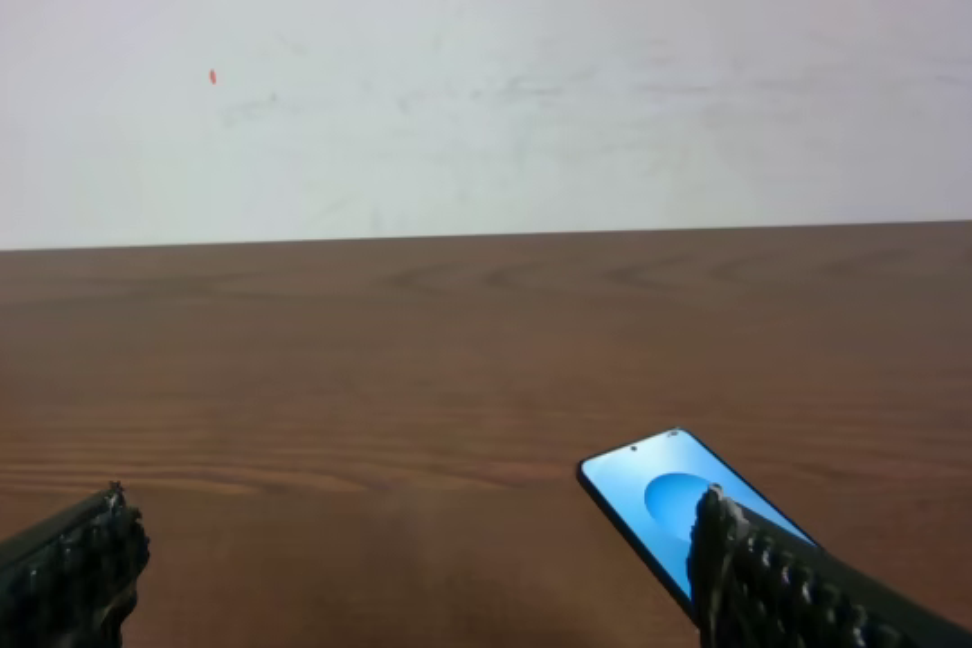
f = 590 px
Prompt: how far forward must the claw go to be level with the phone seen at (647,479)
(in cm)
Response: 17.2 centimeters

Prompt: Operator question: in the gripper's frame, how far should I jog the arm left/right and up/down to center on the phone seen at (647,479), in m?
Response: 0.120 meters right and 0.138 meters down

